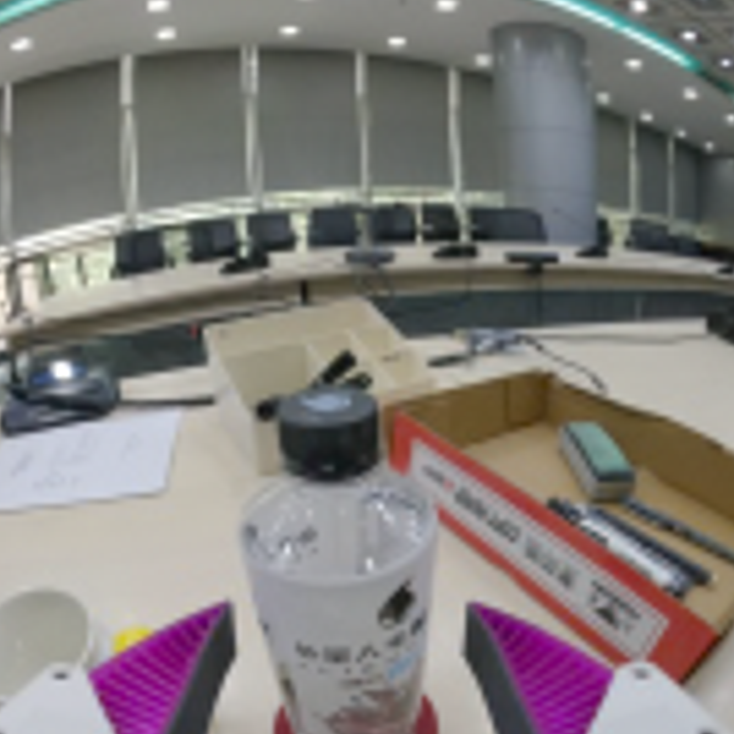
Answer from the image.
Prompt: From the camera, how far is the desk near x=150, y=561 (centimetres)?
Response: 33.4

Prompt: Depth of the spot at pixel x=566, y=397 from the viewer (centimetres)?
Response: 50.9

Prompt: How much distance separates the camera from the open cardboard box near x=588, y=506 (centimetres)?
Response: 38.1

